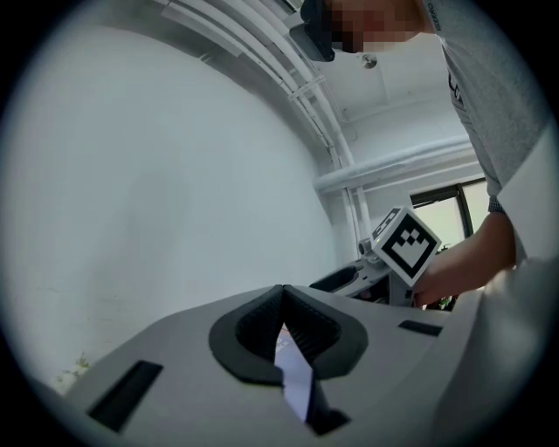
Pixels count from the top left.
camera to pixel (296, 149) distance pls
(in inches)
47.8 in

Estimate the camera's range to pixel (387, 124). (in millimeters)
1227 mm

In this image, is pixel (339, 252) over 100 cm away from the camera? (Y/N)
Y

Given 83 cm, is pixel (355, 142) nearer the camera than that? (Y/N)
N

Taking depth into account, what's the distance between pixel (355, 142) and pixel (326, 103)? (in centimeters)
71.3 cm

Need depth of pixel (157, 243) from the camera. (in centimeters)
31.2 cm

